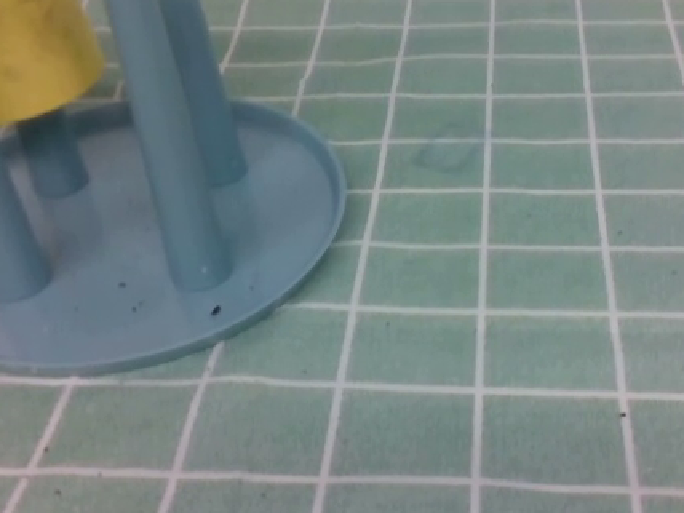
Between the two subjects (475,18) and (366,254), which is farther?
(475,18)

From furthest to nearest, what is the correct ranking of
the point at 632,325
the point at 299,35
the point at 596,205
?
the point at 299,35 → the point at 596,205 → the point at 632,325

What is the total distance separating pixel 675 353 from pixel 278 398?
12.8 centimetres

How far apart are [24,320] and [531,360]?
17.5 centimetres

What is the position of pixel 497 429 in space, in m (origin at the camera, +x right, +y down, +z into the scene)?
(0.047, 0.052, 0.289)

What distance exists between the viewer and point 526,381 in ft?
0.99

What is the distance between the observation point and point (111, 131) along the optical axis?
0.43 m

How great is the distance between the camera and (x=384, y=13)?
0.50 metres

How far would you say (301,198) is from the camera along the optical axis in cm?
38.4

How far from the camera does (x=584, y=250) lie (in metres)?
0.35

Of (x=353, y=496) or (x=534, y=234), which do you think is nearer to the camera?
(x=353, y=496)

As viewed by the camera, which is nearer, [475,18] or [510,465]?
[510,465]

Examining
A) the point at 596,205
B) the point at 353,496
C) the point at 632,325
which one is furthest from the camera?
the point at 596,205

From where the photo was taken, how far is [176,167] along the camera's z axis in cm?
32.2

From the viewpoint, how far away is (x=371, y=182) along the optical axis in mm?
392

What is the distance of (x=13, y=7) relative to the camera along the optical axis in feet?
1.08

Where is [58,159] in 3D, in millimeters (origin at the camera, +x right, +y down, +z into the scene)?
(-112, -38, 391)

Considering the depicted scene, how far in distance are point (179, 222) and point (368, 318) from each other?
7.2cm

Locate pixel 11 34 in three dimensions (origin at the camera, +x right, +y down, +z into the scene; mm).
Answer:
(-110, -74, 333)

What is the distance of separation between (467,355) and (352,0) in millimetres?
264

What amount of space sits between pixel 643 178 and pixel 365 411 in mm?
161

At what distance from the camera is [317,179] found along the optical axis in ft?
1.29

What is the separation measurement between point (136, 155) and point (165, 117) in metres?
0.11
